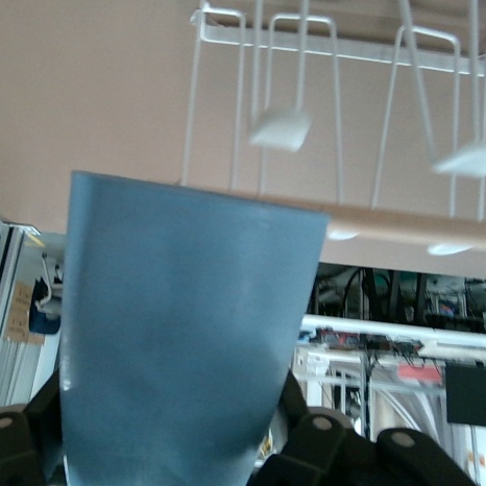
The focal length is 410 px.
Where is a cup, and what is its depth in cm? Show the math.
Location: (180, 331)
Opposite edges: (61, 327), (292, 356)
Apparent size = sqrt((292 - 61)**2 + (356 - 327)**2) = 233 px
Real size ~ 6.2 cm
Distance = focal length * real size / apparent size = 410 * 6.2 / 233 = 10.9 cm
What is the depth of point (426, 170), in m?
0.469
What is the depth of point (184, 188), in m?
0.090
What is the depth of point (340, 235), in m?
0.193
